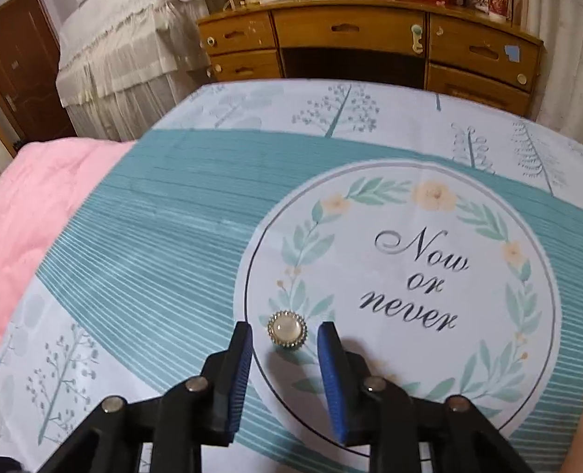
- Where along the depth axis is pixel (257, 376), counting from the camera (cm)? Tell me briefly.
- The z-distance from the camera to pixel (257, 376) is 12.7 cm.
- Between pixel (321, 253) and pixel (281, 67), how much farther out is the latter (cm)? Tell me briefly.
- Taking pixel (321, 253) as the reference, pixel (281, 67) is farther away by 74.4 cm.
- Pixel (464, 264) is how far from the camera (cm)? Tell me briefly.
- From where the picture was taken, pixel (464, 264) is about 14.5 cm away.
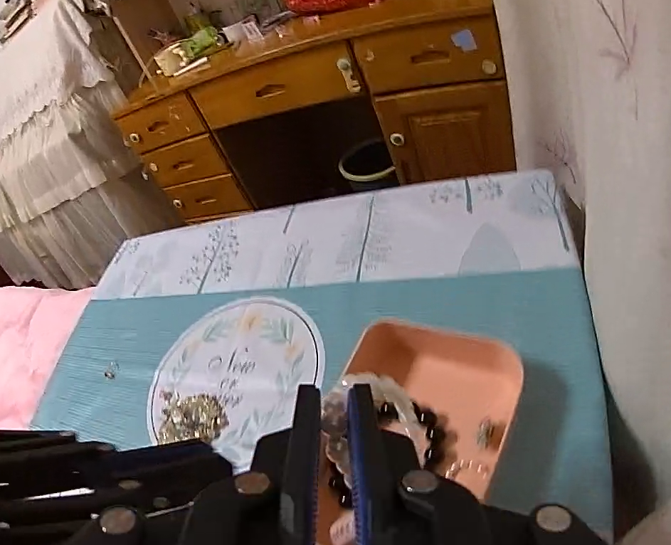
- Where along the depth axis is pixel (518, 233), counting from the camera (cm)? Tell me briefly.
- The z-distance from the camera to pixel (518, 233) is 40.9 cm.
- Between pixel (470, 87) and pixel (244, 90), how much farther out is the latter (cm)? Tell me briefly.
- Taking pixel (470, 87) as the reference, pixel (244, 90) is farther away by 16.8 cm.
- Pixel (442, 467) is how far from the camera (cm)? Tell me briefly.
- From where the picture was taken, pixel (442, 467) is about 28.4 cm away.
